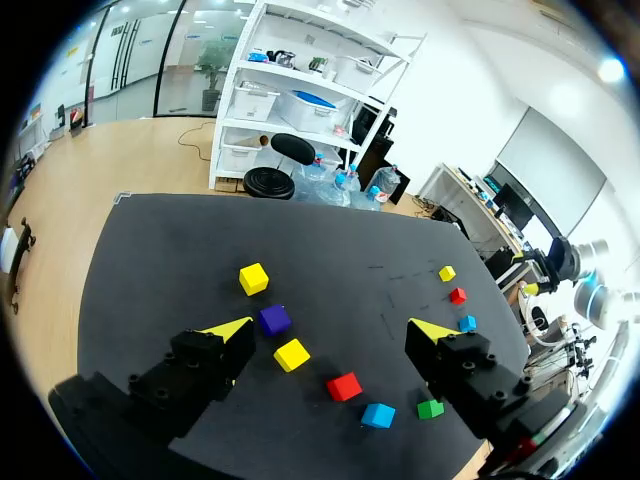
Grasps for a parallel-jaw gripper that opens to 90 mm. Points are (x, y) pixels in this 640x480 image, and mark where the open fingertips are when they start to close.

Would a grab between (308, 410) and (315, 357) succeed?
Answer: No

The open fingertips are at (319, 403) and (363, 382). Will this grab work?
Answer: Yes

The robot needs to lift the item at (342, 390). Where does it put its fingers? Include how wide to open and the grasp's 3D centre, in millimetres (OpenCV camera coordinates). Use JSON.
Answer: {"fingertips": [[336, 411], [341, 365]], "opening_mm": 68, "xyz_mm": [12, 189, 230]}

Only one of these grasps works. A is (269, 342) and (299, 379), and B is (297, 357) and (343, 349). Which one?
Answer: A

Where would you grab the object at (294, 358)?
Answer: [[274, 344], [300, 373]]

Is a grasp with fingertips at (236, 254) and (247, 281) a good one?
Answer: No

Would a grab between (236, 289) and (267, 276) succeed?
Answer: Yes

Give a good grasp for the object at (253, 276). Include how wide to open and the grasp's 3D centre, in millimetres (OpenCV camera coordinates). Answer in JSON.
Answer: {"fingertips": [[230, 293], [274, 275]], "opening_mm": 75, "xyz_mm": [-110, 58, 286]}

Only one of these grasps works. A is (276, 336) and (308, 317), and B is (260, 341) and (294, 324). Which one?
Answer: B

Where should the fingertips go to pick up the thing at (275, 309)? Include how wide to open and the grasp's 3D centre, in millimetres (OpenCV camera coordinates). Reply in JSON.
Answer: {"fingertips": [[243, 327], [299, 319]], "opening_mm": 80, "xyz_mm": [-76, 106, 259]}

